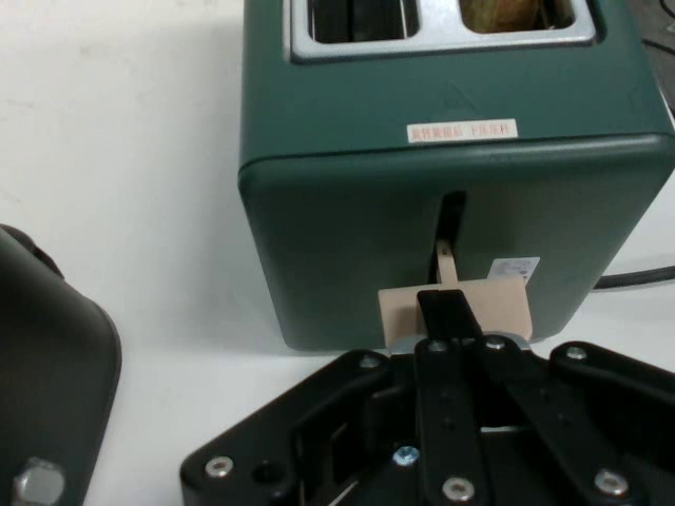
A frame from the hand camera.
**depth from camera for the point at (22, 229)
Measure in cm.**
about 35.6 centimeters

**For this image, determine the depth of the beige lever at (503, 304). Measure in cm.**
about 20.9 centimeters

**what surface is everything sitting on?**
It's a plain white surface.

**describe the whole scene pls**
The view looks down at a dark green toaster with a silver-framed top, a label with red text and a beige lever on its end. A black gripper with visible screws reaches in from the bottom, right at the lever. Part of a black object shows on the left, and a black cable runs off to the right.

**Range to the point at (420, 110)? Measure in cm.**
about 18.2 centimeters

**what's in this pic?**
A black gripper is at the beige lever on the end of a dark green toaster, with part of a black object at the left edge.

